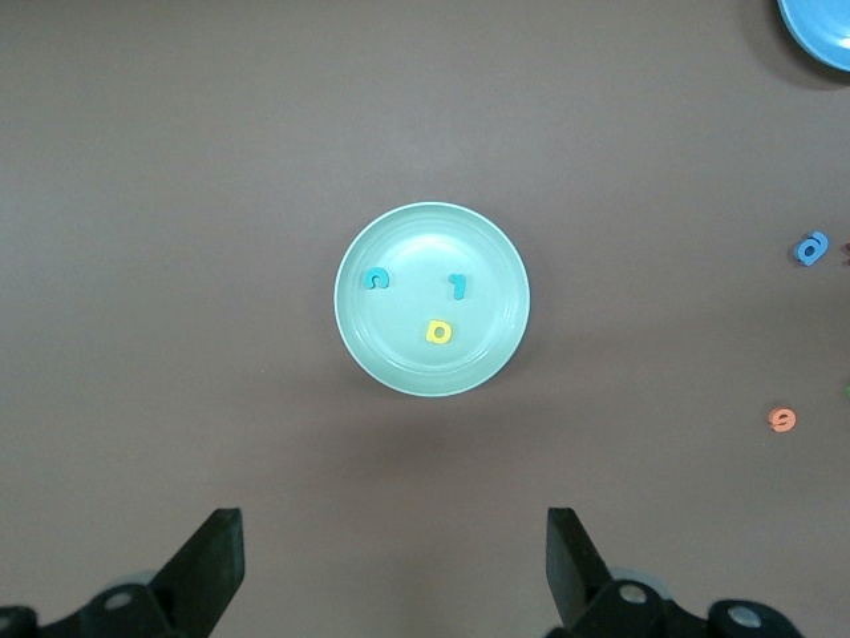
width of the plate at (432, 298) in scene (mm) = 195
